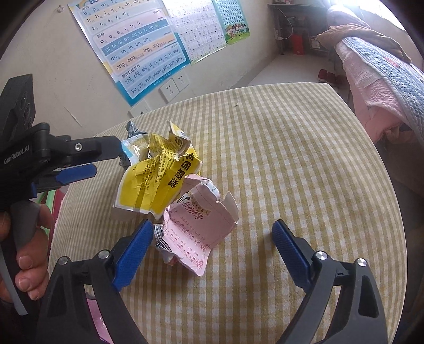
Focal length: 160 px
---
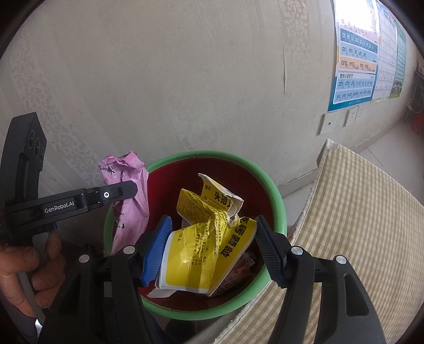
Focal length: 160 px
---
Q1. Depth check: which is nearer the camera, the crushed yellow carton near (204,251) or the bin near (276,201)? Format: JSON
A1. {"estimate": "crushed yellow carton"}

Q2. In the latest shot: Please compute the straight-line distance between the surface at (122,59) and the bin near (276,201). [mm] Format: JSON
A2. {"estimate_mm": 299}

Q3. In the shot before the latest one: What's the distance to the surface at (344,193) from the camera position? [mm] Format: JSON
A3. {"estimate_mm": 106}

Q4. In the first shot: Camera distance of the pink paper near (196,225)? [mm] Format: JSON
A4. {"estimate_mm": 113}

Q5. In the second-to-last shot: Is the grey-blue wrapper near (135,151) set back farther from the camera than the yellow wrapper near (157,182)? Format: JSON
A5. {"estimate": true}

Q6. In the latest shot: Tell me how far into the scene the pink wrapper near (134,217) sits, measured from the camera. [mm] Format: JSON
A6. {"estimate_mm": 154}

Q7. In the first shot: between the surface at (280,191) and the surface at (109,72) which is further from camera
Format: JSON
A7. {"estimate": "surface at (109,72)"}

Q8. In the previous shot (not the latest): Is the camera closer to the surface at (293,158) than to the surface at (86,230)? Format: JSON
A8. {"estimate": true}

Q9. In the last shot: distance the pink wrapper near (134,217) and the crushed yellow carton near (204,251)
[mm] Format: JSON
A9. {"estimate_mm": 97}

